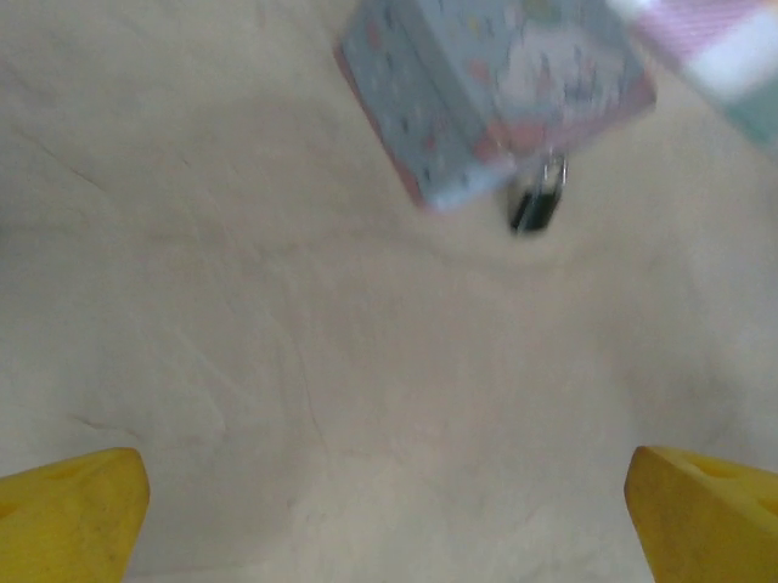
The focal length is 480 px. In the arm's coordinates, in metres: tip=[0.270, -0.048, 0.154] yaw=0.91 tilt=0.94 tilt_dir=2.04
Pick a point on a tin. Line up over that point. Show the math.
Tin: at (486, 85)
Where the gripper would land: (226, 475)
Error right in the image ≈ 0.087 m
Error up in the image ≈ 0.178 m
Image right, in the arm's axes = (cos(yaw), sin(yaw)) = (cos(0.91), sin(0.91)) = (0.614, 0.790)
Image up, in the arm's axes = (-sin(yaw), cos(yaw)) = (-0.790, 0.614)
Move = error right × image right + error up × image up = 0.087 × (0.614, 0.790) + 0.178 × (-0.790, 0.614) = (-0.087, 0.178) m
Goal = tip + move = (0.270, -0.048) + (-0.087, 0.178) = (0.183, 0.130) m
Distance to move = √((-0.087)² + 0.178²) = 0.198 m
Lined up to begin with (within 0.02 m)? 0.198 ≥ 0.02, so no
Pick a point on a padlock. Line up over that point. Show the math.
Padlock: at (535, 207)
Where the gripper would land: (226, 475)
Error right in the image ≈ 0.170 m
Error up in the image ≈ 0.160 m
Image right, in the arm's axes = (cos(yaw), sin(yaw)) = (cos(0.91), sin(0.91)) = (0.614, 0.790)
Image up, in the arm's axes = (-sin(yaw), cos(yaw)) = (-0.790, 0.614)
Move = error right × image right + error up × image up = 0.170 × (0.614, 0.790) + 0.160 × (-0.790, 0.614) = (-0.022, 0.233) m
Goal = tip + move = (0.270, -0.048) + (-0.022, 0.233) = (0.248, 0.185) m
Distance to move = √((-0.022)² + 0.233²) = 0.234 m
Lined up to begin with (within 0.02 m)? 0.234 ≥ 0.02, so no
